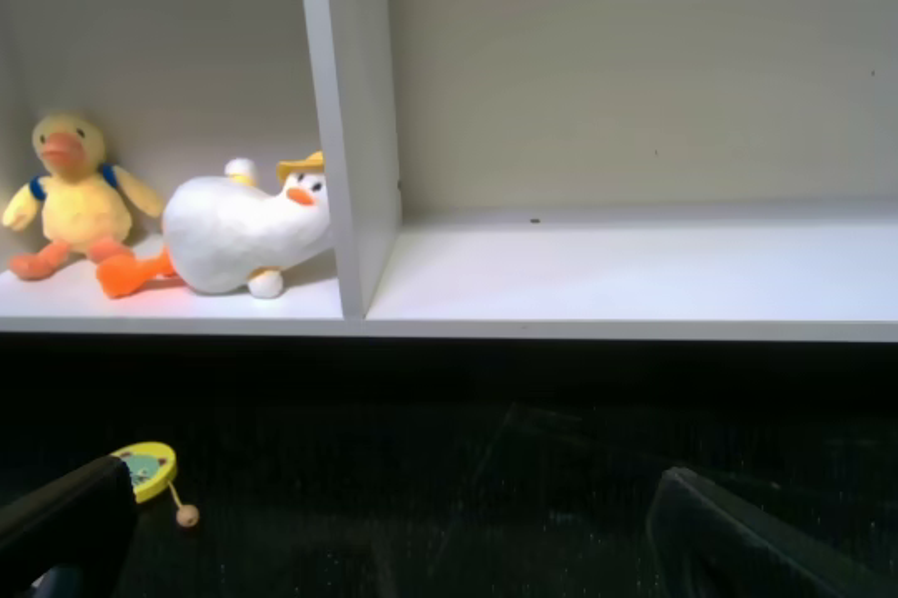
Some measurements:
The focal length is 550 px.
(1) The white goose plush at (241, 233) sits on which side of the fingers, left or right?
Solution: Left
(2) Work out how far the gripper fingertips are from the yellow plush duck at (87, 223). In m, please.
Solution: 0.408 m
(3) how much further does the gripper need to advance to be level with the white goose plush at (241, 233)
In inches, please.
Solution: 9.4 in
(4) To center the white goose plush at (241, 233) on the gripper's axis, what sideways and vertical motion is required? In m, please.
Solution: Left: 0.097 m; down: 0.046 m
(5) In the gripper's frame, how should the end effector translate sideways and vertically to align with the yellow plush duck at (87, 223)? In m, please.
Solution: Left: 0.243 m; down: 0.070 m
